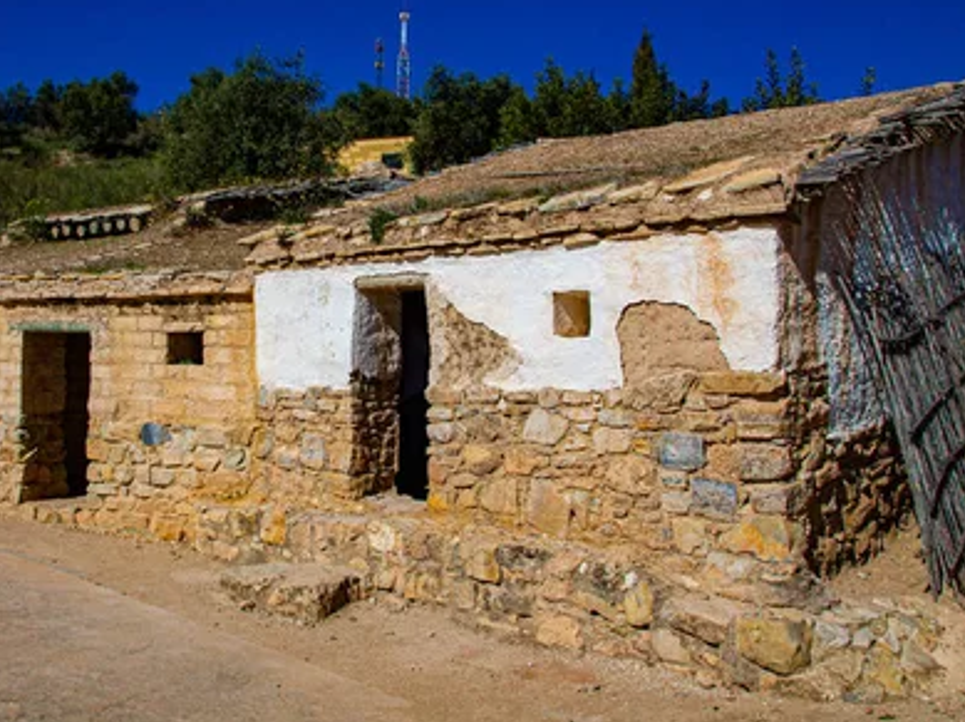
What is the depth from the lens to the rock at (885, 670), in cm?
494.5
